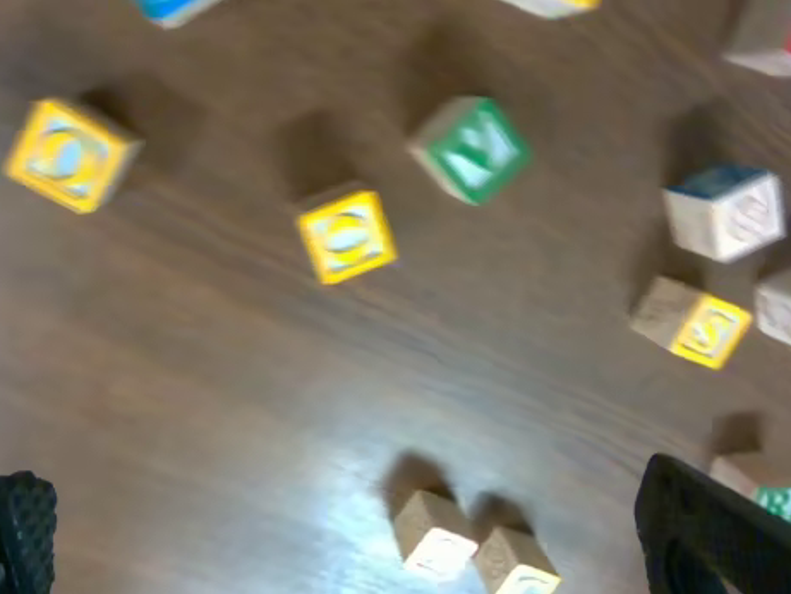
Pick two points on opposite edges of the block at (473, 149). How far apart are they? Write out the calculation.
True size ≈ 4.2 cm
Edge pixels: (438, 111), (505, 185)
Size in pixels = √((505 − 438)² + (185 − 111)²) = 100 px
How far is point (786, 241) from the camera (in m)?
0.283
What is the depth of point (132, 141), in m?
0.214
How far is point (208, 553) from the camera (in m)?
0.306
